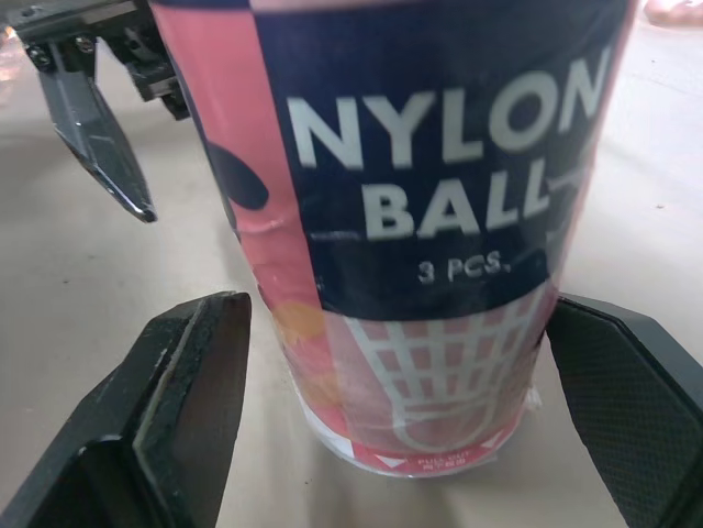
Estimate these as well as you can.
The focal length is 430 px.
How far does the point at <78, 22> lie from the point of view of this shot?
=> 5.7 inches
At what distance from the camera does the point at <422, 347> appear?
=> 2.7 inches
How much distance separates the camera from the point at <255, 183>?
=> 2.3 inches
Does the point at <253, 457> appear closer to the camera than the point at <647, 405> in this picture? Write 1 for yes and 0 for no.
=> 0
camera to the point at <293, 314> distance pls
=> 2.7 inches
Not the pixel distance, the real one: how far is the point at <253, 457> from the point at <78, 22>?
=> 5.9 inches
